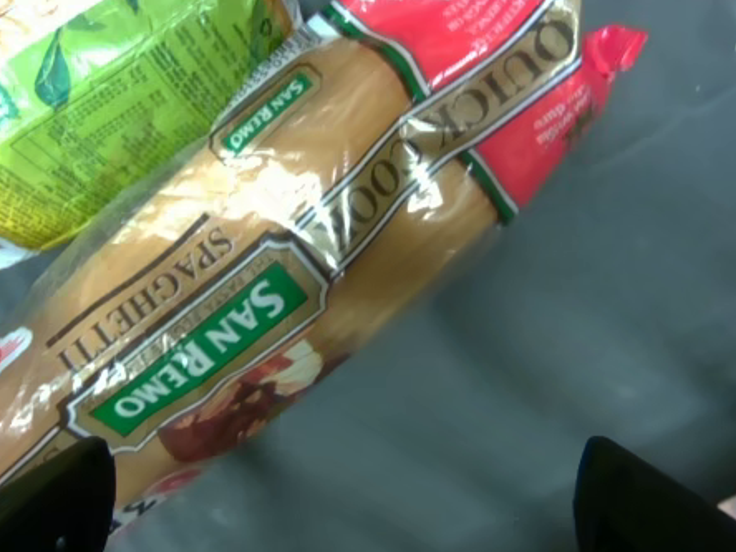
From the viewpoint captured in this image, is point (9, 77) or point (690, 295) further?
point (690, 295)

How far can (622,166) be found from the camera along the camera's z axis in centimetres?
17.7

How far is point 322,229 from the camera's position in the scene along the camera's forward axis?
13.8 centimetres

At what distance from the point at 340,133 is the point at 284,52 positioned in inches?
1.30

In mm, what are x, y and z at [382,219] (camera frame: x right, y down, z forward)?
(3, -15, 141)

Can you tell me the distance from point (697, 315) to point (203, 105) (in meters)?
0.165

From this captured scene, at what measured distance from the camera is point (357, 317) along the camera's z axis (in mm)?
153

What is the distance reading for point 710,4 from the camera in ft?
0.568

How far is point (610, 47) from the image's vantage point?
162 mm

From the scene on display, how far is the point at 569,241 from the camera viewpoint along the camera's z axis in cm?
17.9

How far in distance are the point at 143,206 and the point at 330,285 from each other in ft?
0.188

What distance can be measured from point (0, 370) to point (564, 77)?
16.9cm

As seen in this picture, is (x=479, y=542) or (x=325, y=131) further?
(x=479, y=542)

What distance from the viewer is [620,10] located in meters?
0.175

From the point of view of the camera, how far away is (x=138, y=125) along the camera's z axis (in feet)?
0.481

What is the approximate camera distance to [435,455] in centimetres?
18.5

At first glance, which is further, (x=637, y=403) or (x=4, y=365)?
(x=637, y=403)

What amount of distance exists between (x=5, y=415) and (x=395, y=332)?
118 millimetres

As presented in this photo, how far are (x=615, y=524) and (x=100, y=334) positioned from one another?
0.123 meters

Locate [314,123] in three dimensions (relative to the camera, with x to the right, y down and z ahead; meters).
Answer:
(-0.014, -0.039, 0.137)

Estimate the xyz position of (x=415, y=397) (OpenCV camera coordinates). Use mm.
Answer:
(16, 41, 186)
